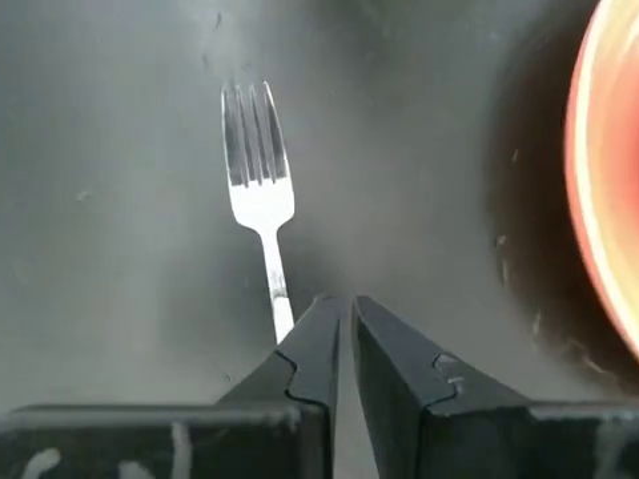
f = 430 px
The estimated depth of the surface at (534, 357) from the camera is 168 millimetres.
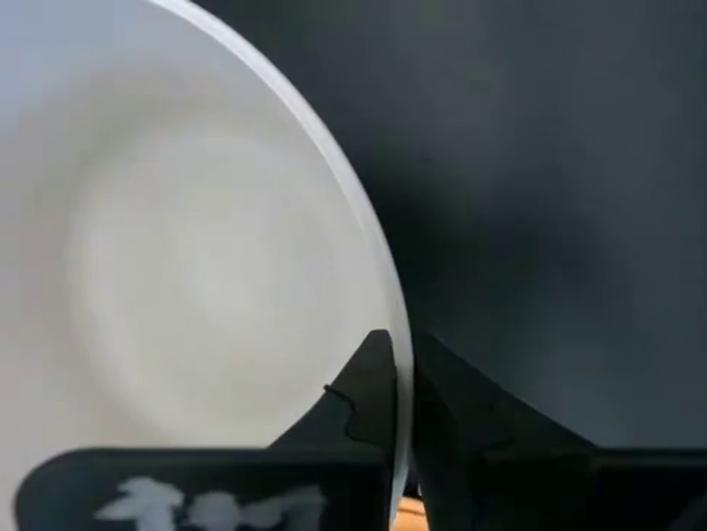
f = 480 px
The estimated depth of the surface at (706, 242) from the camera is 213 millimetres.
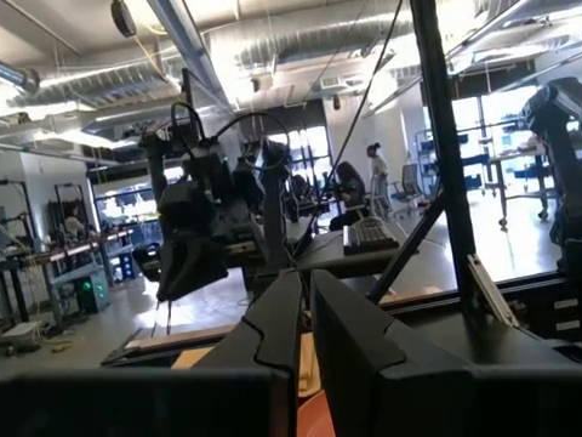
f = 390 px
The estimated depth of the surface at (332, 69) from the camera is 4879 millimetres.
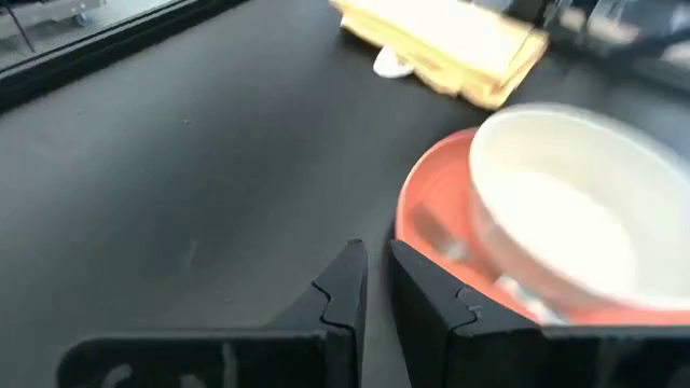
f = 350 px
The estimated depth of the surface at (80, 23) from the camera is 1836 millimetres.
